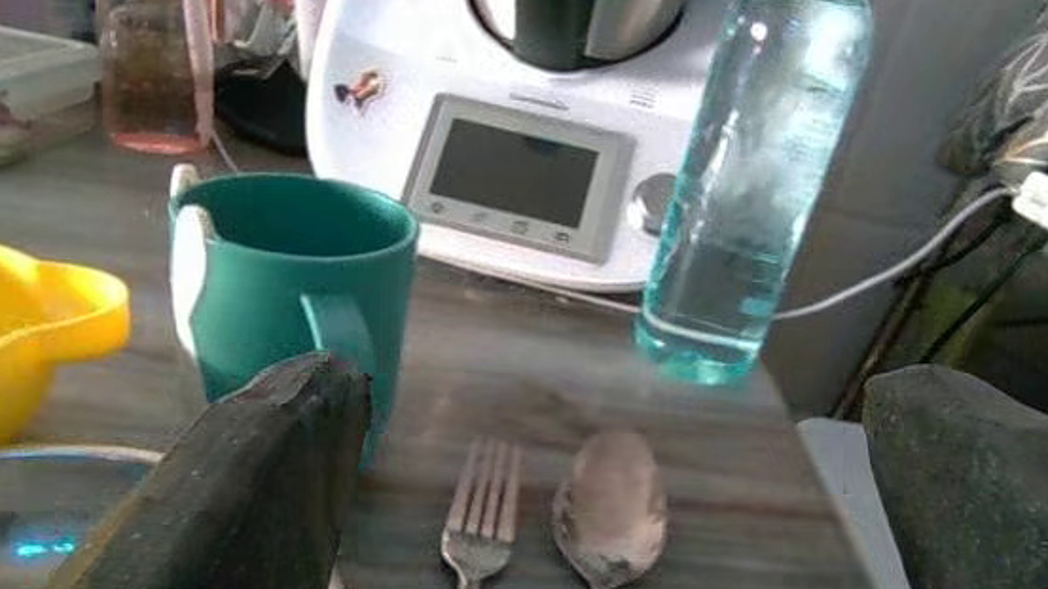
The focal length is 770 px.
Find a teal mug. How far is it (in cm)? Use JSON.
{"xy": [289, 266], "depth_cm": 21.9}
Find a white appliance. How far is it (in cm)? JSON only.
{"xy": [429, 116], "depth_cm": 46.5}
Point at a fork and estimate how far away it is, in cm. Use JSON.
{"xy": [478, 533], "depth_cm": 26.3}
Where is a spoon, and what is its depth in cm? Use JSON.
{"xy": [609, 512], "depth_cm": 27.2}
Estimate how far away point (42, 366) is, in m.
0.232
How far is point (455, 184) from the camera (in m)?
0.452
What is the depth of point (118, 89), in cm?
54.1
